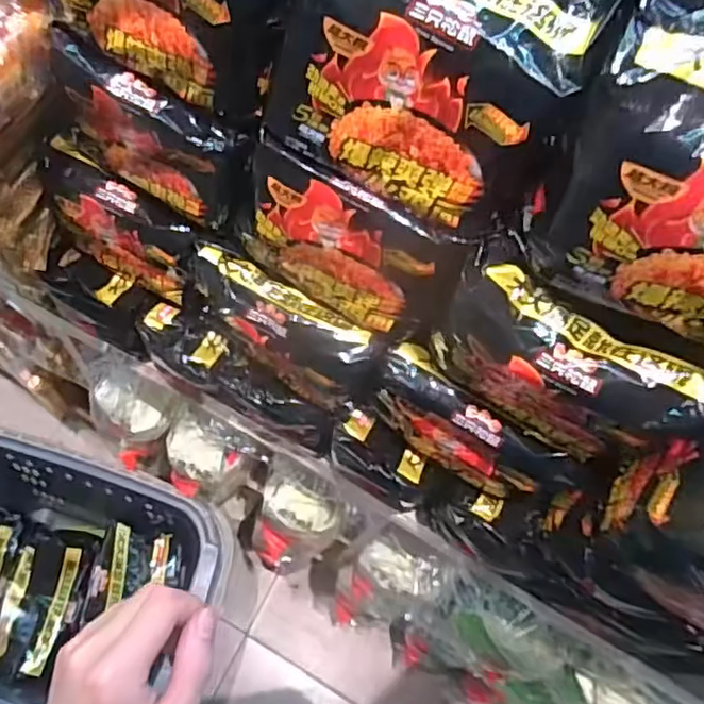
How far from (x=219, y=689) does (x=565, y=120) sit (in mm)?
1314

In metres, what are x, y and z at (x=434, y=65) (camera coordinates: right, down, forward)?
(0.053, -0.186, 0.411)

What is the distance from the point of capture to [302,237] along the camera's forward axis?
543 millimetres

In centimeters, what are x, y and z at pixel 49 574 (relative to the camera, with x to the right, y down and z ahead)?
(-49.6, 36.0, 107.3)

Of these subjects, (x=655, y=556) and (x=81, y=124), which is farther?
(x=81, y=124)

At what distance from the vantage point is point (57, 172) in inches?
25.34

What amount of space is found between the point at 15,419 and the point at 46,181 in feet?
3.612

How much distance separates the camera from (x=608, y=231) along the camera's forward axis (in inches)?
16.58

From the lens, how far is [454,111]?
1.385 ft

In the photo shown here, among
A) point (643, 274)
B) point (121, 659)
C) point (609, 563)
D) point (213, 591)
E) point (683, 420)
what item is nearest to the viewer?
point (121, 659)

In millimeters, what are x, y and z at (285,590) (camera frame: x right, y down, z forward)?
(-146, 496, 1433)

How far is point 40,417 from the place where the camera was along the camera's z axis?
1605mm

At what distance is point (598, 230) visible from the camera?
1.391 ft

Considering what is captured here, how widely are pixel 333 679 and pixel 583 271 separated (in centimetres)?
118.3

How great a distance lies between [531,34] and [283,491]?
722 mm

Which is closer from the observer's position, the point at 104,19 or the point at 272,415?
the point at 104,19

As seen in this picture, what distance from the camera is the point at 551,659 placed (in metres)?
0.983

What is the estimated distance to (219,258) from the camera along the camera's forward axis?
2.002 ft

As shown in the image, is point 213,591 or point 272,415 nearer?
point 272,415

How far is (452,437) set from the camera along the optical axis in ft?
2.062

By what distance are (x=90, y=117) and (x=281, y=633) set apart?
1163mm

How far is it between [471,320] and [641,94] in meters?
0.243

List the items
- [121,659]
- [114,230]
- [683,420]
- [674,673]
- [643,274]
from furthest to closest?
[674,673], [114,230], [683,420], [643,274], [121,659]
